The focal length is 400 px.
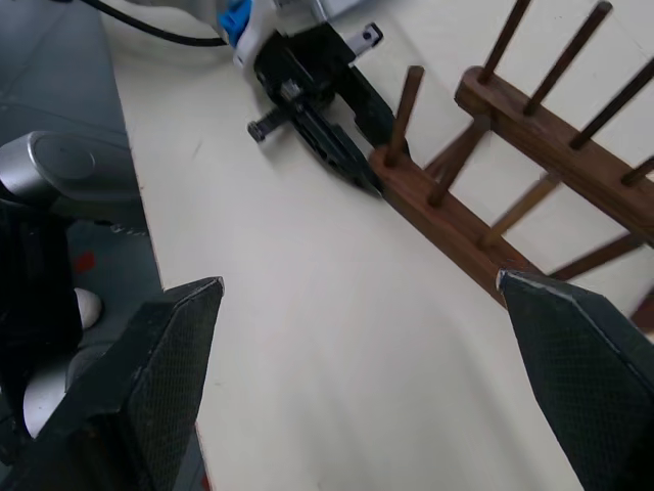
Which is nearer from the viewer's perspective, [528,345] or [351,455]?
[528,345]

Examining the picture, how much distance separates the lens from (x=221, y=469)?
21.0 cm

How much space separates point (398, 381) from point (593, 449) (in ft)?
0.527

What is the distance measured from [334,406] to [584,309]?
0.560 ft

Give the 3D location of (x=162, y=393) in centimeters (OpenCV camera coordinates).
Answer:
(-2.7, 2.5, 6.7)

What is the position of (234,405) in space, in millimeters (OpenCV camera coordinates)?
(-48, 88, 221)

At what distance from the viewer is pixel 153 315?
74 millimetres

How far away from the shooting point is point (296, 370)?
0.743ft

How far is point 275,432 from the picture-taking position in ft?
0.708

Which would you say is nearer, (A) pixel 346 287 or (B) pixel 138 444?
(B) pixel 138 444

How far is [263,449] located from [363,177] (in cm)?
16.6

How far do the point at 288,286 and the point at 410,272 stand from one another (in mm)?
74

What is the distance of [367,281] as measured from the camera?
244 millimetres

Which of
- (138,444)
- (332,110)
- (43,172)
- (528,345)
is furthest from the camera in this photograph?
(43,172)

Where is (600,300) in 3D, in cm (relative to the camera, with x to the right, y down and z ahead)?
(5.2, 1.0, 7.5)

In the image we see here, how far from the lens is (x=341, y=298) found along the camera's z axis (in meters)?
0.241

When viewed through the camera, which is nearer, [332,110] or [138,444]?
[138,444]

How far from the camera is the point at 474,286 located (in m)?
0.241

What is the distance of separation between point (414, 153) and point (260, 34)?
12.2cm

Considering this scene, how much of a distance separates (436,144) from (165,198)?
7.31 inches

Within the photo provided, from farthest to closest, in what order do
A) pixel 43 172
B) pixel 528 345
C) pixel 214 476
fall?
1. pixel 43 172
2. pixel 214 476
3. pixel 528 345

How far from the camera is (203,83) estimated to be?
0.296 m

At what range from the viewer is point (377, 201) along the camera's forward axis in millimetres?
262
